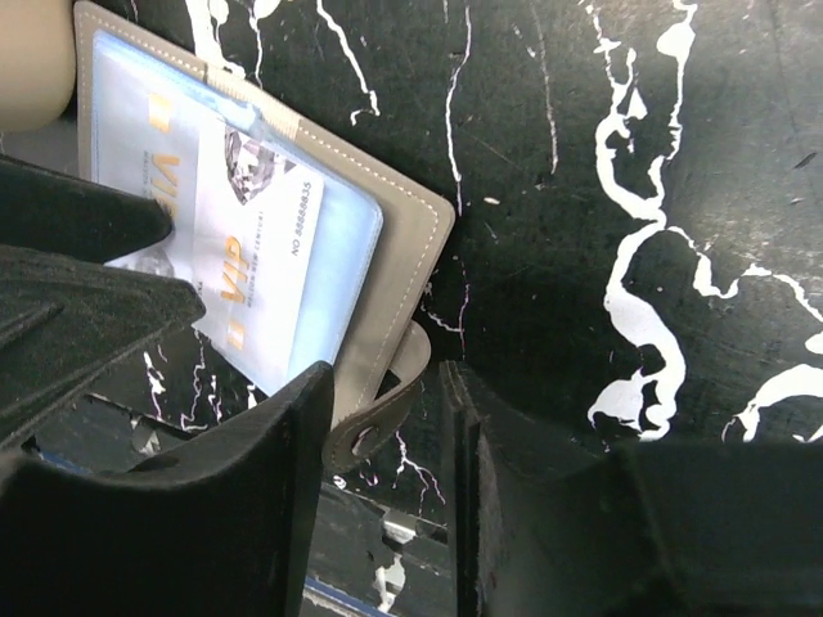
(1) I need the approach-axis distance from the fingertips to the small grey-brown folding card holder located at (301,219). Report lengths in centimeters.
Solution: 4.2 centimeters
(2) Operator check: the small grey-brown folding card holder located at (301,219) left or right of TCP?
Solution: Left
